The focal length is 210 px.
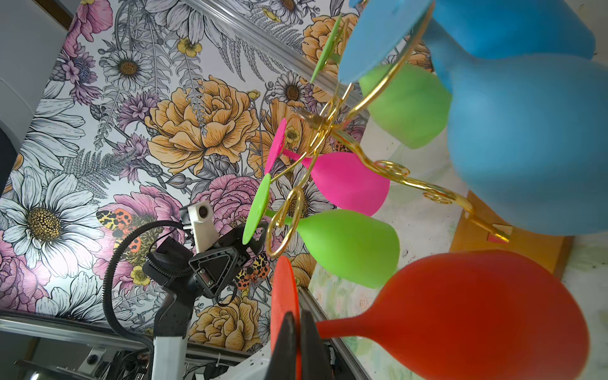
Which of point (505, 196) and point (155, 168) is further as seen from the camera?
point (155, 168)

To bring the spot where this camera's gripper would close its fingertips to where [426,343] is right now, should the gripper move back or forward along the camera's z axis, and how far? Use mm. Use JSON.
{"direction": "forward", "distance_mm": 17}

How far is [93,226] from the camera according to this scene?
25.38 inches

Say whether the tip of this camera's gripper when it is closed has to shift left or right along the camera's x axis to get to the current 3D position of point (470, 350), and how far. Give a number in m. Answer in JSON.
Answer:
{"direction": "right", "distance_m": 0.088}

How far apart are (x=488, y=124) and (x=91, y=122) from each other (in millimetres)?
891

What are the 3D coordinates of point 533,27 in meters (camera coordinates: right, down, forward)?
(0.158, -0.110, 0.144)

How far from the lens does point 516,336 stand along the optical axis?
10.9cm

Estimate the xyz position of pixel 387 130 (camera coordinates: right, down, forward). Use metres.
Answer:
(0.122, -0.090, 0.288)

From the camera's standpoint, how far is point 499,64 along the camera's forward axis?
102 mm

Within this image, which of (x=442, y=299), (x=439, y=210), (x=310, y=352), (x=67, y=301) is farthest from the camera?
(x=67, y=301)

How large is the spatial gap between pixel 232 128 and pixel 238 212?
0.28 meters

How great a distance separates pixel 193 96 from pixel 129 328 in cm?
74.0

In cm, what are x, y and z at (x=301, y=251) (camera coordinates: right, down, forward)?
(1.4, 18.6, 83.9)

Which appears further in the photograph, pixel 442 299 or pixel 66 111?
pixel 66 111

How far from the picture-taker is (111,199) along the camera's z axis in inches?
25.72

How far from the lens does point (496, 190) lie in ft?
0.40

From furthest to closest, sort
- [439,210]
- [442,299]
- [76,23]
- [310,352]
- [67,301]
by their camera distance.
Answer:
[67,301] → [76,23] → [439,210] → [442,299] → [310,352]

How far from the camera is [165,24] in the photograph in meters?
0.66

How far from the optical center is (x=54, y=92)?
59.7 centimetres

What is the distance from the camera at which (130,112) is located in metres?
0.65

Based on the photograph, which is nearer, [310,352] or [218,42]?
[310,352]

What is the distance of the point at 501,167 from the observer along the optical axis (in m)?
0.11

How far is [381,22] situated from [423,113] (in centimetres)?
19.5

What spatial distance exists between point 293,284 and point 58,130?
87.6cm

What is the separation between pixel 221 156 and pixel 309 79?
426 mm

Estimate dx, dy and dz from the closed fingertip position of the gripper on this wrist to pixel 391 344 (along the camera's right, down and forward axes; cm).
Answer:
(5.4, 2.4, 2.5)

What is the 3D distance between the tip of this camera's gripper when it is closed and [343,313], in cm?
53.9
